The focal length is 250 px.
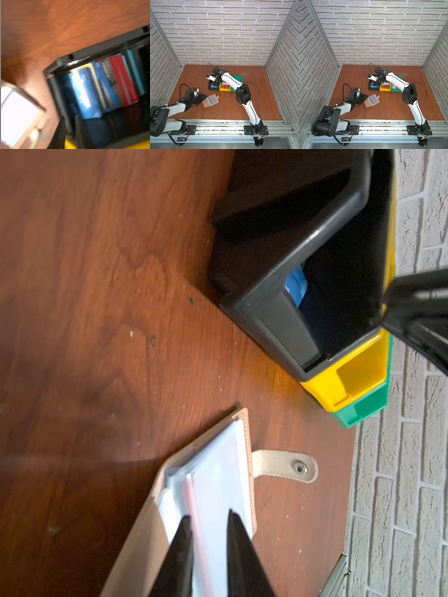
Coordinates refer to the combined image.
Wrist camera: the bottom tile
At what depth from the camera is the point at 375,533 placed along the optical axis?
0.69 meters

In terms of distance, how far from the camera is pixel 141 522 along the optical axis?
105 mm

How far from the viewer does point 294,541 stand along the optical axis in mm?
313

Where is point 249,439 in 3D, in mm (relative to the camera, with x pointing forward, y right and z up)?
(193, 19, -48)

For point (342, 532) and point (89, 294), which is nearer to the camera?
point (89, 294)

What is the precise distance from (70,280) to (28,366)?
32 mm

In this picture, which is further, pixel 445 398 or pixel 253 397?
pixel 445 398

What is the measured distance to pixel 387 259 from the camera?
20.2 cm

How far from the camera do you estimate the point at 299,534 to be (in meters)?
0.33

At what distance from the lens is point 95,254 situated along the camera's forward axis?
96mm

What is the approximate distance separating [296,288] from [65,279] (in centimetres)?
16.8

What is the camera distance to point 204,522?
0.13 metres

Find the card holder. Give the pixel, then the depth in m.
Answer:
[232, 459], 0.161 m

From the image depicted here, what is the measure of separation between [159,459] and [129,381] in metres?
0.04

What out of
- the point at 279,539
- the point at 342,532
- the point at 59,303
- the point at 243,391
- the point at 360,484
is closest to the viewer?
the point at 59,303

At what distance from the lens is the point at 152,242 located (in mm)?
118

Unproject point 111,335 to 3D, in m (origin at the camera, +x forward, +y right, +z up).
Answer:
(0.102, -0.047, 0.014)

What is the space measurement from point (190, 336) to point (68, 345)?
65mm
